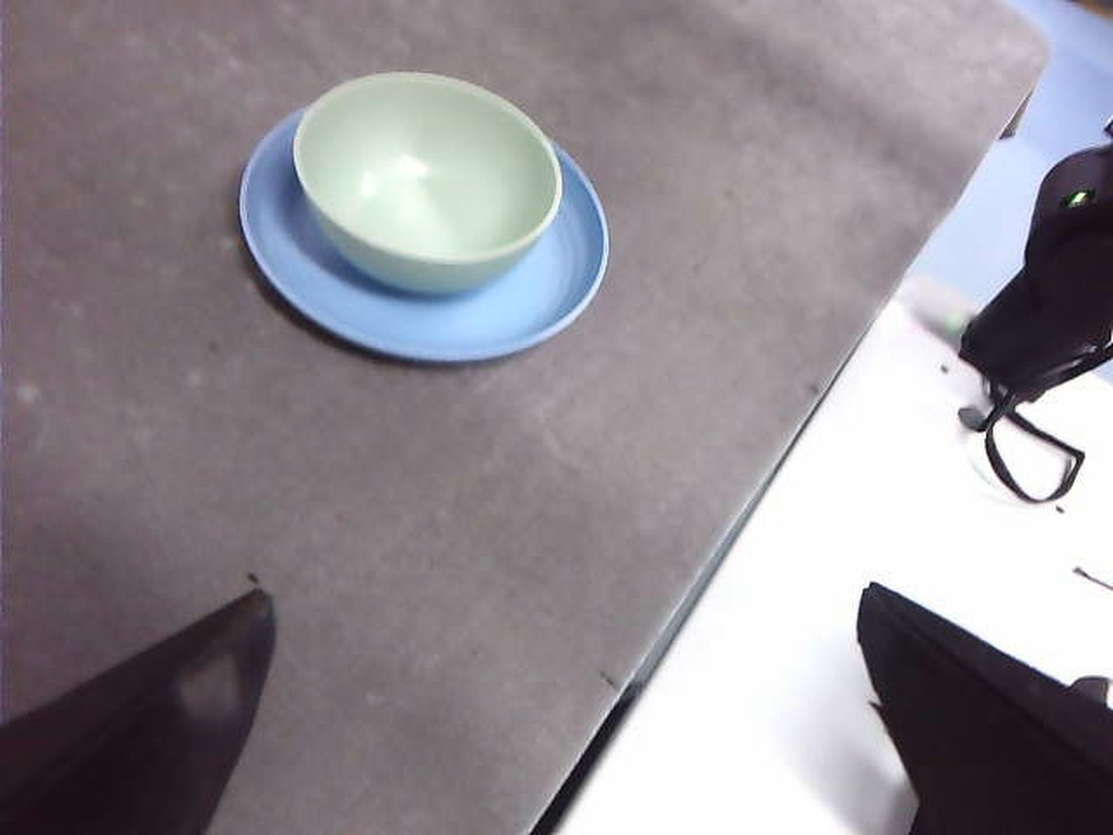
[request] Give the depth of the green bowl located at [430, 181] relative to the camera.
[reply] Maybe 46.9 centimetres.
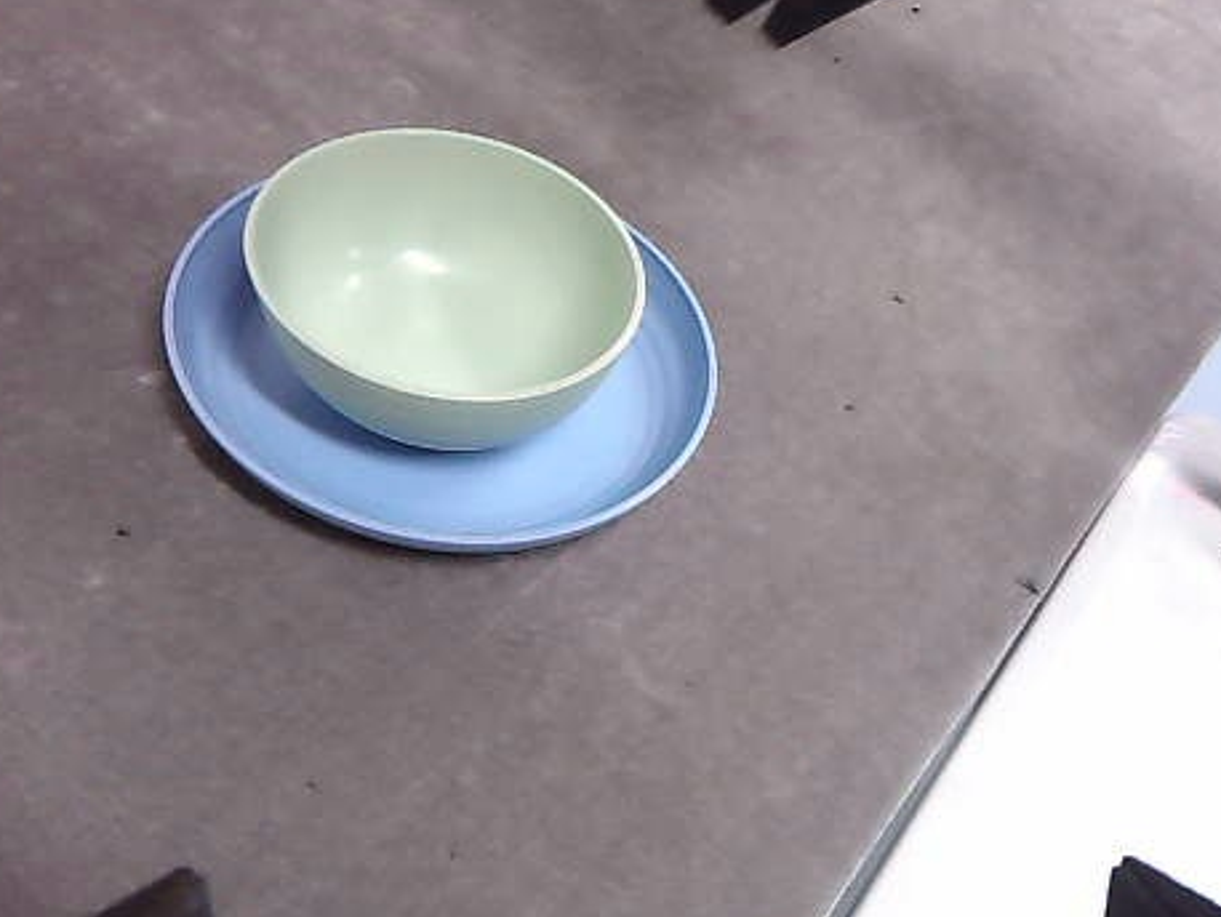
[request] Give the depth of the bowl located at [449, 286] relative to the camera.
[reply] Maybe 47.9 centimetres.
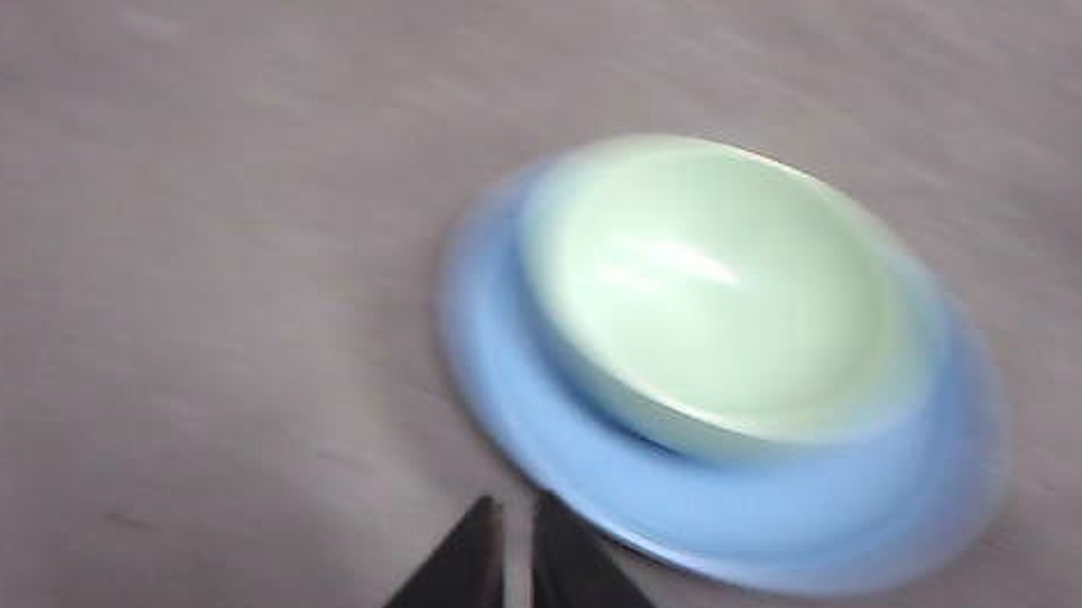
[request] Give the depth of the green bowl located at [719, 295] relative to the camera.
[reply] Maybe 44.8 centimetres.
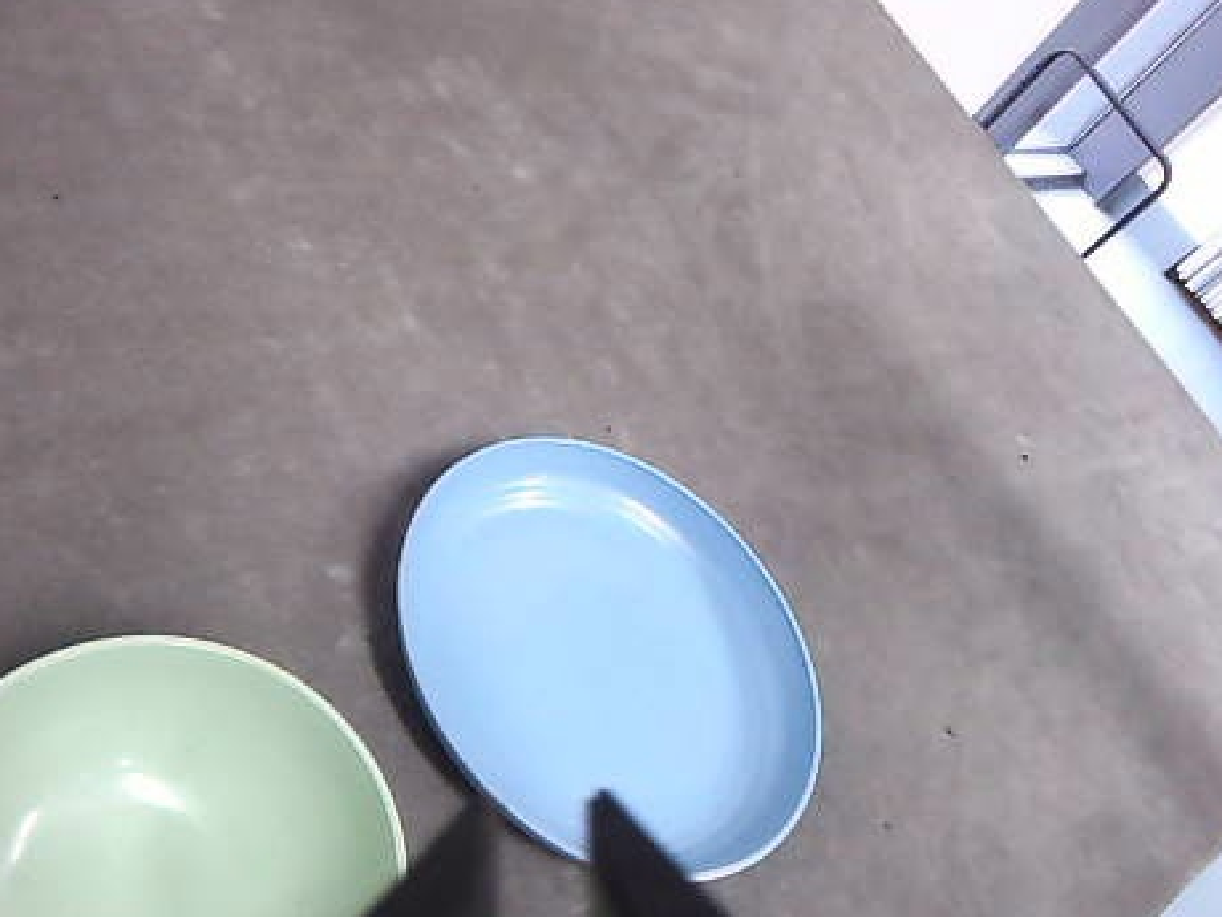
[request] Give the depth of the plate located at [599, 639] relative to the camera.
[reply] Maybe 51.6 centimetres.
